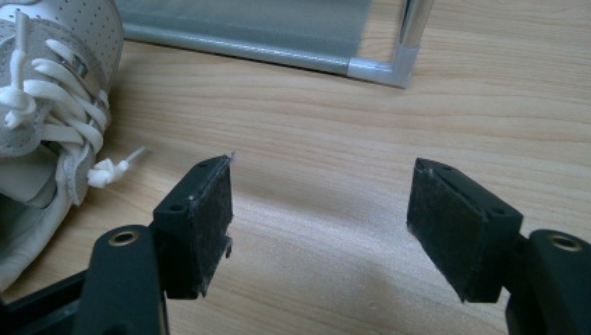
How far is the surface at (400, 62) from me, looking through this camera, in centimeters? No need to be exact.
Looks like 16 cm.
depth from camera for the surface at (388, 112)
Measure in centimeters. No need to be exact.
Looks like 17 cm.
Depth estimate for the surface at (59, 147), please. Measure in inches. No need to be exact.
5 in.
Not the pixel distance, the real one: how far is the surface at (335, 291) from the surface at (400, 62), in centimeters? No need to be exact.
Straight line: 12 cm.
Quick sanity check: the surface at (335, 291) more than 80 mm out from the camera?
Yes
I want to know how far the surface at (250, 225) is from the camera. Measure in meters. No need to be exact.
Somewhere near 0.13 m.
